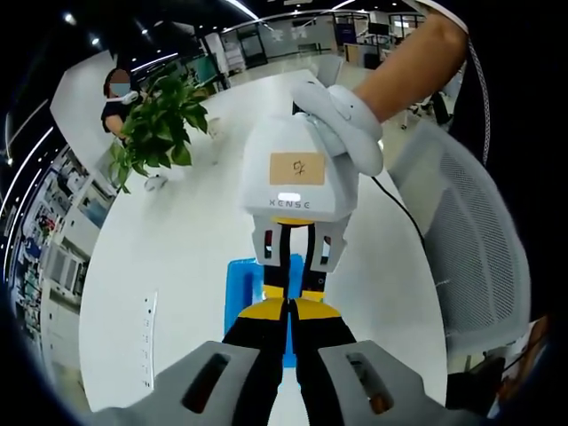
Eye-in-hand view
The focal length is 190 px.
<question>Quick one: depth of pixel (146, 258)?
A. 40.0 cm
B. 60.2 cm
C. 26.5 cm</question>
<answer>A.</answer>
<question>Tell me how far into the scene pixel (290, 106) sits, measured from the camera.
A. 158.3 cm
B. 34.7 cm
C. 74.1 cm</question>
<answer>C.</answer>
<question>What's the camera's distance to pixel (240, 121)?
A. 74.6 cm
B. 32.1 cm
C. 49.0 cm</question>
<answer>A.</answer>
<question>Relative to the camera, is pixel (248, 243) farther off than pixel (313, 91)?
A. Yes
B. No</question>
<answer>A.</answer>
